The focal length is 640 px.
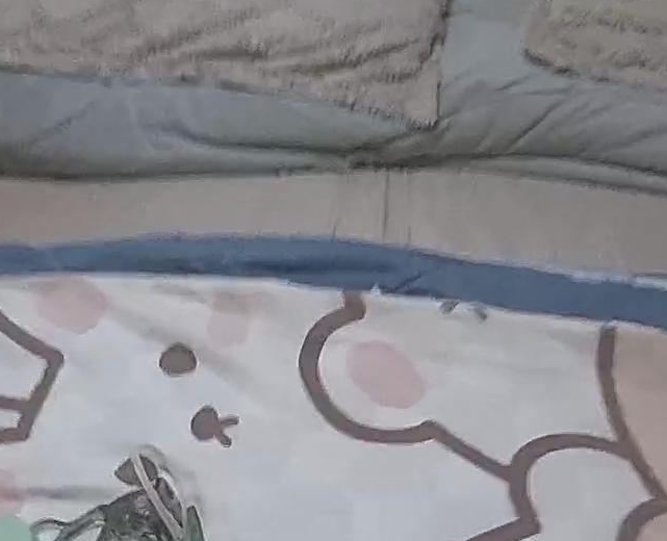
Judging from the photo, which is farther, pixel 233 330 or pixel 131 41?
pixel 131 41

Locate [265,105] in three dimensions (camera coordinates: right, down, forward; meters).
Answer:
(-0.068, -0.176, 0.665)

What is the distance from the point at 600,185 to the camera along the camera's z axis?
25.70 inches

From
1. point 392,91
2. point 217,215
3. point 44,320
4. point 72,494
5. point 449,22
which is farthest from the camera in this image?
point 449,22

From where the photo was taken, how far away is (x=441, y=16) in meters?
0.719

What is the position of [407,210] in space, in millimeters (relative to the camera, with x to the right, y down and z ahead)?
(68, -57, 597)

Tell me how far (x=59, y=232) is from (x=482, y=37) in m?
0.507

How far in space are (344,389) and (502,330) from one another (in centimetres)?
10.6

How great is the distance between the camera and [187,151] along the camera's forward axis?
670 mm

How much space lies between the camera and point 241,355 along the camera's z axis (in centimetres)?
38.1

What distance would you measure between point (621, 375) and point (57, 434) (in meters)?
0.344

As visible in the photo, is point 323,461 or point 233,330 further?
point 233,330

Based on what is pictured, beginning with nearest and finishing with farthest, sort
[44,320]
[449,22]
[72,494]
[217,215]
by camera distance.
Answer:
[72,494] → [44,320] → [217,215] → [449,22]

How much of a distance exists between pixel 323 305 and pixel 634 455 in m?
0.209

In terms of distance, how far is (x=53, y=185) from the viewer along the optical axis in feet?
2.216

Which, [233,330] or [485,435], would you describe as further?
[233,330]

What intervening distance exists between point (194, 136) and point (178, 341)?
33.9 centimetres

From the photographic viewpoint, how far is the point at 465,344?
15.03 inches

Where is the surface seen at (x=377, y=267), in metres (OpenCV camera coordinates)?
(0.030, -0.002, 0.438)

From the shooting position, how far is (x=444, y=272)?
442 mm

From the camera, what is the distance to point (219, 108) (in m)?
0.668

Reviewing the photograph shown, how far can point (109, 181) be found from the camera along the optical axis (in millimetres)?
678

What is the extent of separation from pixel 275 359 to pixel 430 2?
20.40 inches
